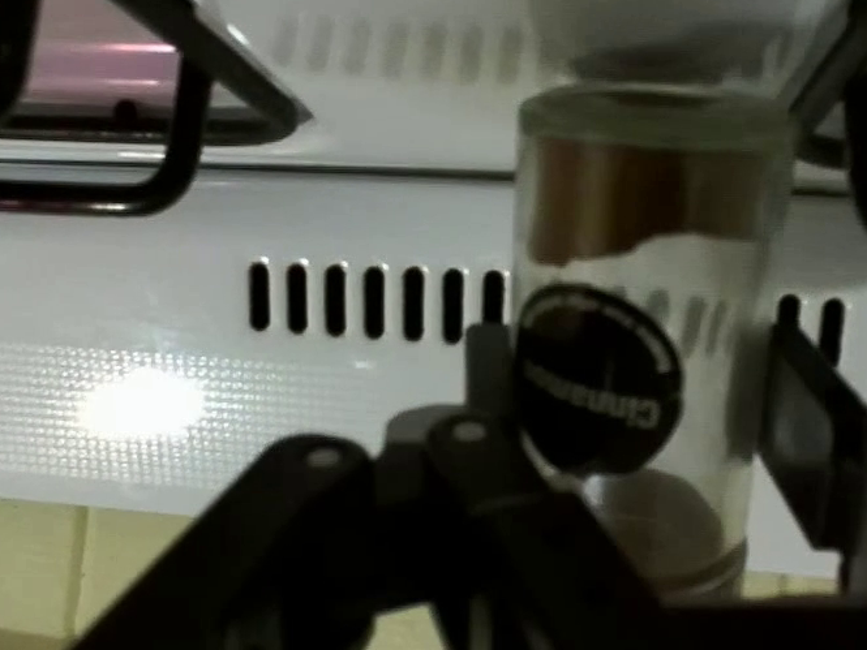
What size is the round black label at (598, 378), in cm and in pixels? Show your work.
Physical span ≈ 2.8 cm
Edges: (598, 289), (598, 472)
Span in the image = 472 - 289 = 183 px
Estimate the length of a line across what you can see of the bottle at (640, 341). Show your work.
Physical span ≈ 3.8 cm
Edges: (515, 333), (765, 349)
Span in the image = sqrt((765 - 515)^2 + (349 - 333)^2) = 251 px
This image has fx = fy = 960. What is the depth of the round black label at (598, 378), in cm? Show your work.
Depth = focal length * physical span / span in the image = 960 * 2.8 / 183 = 14.7 cm
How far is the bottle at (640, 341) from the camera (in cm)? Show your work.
Depth = focal length * physical span / span in the image = 960 * 3.8 / 251 = 14.5 cm
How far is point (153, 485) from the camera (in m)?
0.28
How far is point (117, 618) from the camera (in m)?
0.09
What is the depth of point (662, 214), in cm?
13.6
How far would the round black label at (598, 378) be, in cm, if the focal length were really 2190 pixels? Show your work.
Depth = focal length * physical span / span in the image = 2190 * 2.8 / 183 = 33.5 cm
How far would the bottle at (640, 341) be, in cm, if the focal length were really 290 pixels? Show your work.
Depth = focal length * physical span / span in the image = 290 * 3.8 / 251 = 4.4 cm
